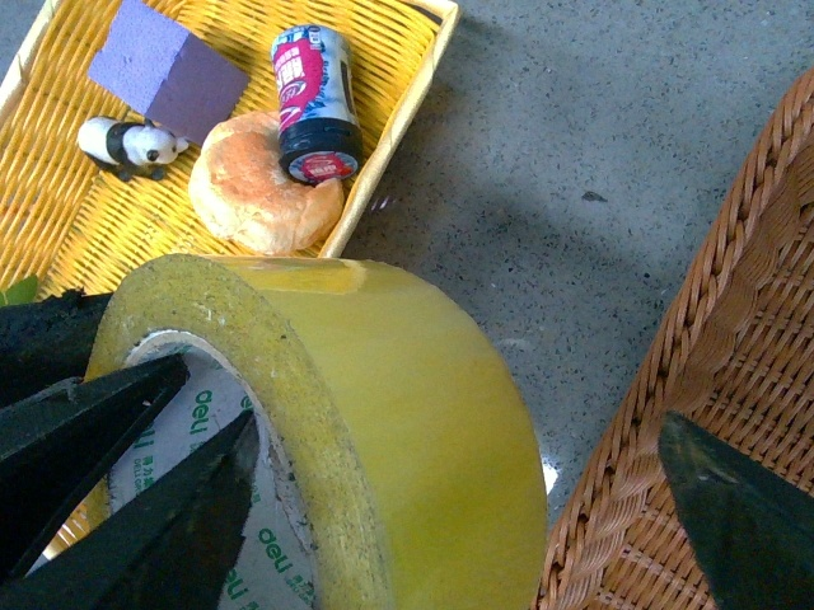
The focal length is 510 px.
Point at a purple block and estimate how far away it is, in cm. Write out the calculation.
Position in the image: (154, 64)
Opposite edges: (142, 114), (190, 33)
Span in the image = sqrt((190 - 142)**2 + (114 - 33)**2) = 94 px
True span ~ 5.6 cm
Distance = focal length * true span / span in the image = 510 * 5.6 / 94 = 30.4 cm
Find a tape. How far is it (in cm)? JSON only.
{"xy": [400, 498], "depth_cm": 7.8}
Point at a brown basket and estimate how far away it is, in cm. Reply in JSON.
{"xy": [730, 356], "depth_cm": 23.7}
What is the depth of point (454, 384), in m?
0.10
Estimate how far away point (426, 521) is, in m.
0.08
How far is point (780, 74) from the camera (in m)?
0.25
